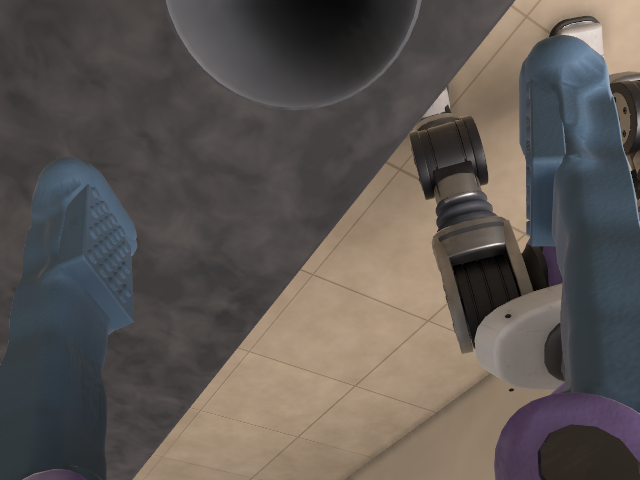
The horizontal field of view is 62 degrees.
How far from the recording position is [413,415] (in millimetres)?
2215

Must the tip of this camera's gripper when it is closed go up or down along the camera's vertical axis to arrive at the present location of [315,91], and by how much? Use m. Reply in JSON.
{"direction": "up", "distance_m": 0.036}

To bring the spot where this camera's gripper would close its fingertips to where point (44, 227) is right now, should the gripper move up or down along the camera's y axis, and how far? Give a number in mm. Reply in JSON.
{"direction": "down", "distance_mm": 20}

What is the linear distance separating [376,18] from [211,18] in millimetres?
65

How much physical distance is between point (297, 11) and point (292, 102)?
0.081 m

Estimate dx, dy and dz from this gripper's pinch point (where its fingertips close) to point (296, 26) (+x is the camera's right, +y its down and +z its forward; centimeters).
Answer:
(-0.8, -7.7, 11.7)

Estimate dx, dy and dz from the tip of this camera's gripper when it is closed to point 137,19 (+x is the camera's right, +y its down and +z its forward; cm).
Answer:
(-13.4, -14.3, 26.9)

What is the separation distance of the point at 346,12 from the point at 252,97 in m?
0.069

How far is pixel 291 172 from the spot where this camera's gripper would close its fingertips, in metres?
0.367

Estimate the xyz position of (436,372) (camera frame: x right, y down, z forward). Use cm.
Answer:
(43.8, 49.8, 201.1)

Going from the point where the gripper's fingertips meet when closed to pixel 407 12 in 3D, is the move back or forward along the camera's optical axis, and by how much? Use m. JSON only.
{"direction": "forward", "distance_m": 0.055}

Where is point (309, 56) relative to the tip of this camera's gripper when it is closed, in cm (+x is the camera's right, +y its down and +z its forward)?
(-0.1, -5.5, 9.2)

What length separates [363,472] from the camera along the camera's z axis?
2.488 metres

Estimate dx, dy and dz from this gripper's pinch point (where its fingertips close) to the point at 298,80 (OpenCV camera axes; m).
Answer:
(-0.006, -0.042, 0.084)

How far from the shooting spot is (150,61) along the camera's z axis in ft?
1.392

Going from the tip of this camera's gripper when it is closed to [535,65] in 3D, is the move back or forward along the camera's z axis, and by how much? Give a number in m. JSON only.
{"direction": "back", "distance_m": 0.024}

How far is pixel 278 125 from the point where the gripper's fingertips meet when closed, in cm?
34.1

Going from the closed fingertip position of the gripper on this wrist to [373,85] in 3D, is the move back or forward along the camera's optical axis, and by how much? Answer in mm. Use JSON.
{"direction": "forward", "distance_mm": 308}

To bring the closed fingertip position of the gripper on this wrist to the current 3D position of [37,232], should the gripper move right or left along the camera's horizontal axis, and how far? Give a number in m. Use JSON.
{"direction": "left", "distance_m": 0.059}

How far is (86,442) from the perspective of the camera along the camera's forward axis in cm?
8.6
